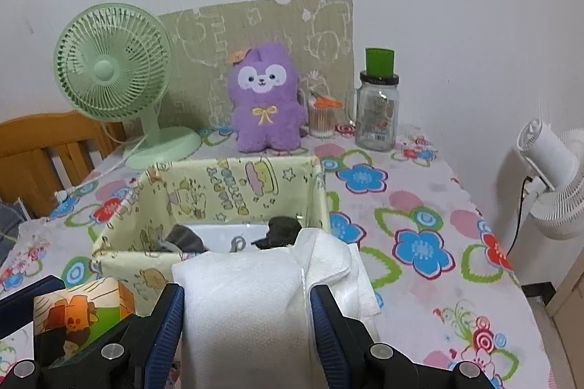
Operator: Suppose the purple plush toy at (269, 116) and the green fan at (114, 51) swapped positions. From the camera's view, which side of the purple plush toy at (269, 116) would the green fan at (114, 51) sit on, left or right?
Robot: right
Operator: In the camera's view, which way would the purple plush toy at (269, 116) need to slide to line up with the green fan at (114, 51): right or left?
Robot: left
Operator: If a waterline drawn on the image rose steadily from its bottom edge, which of the purple plush toy at (269, 116) or the green fan at (114, 51) would it reach first?
Robot: the purple plush toy
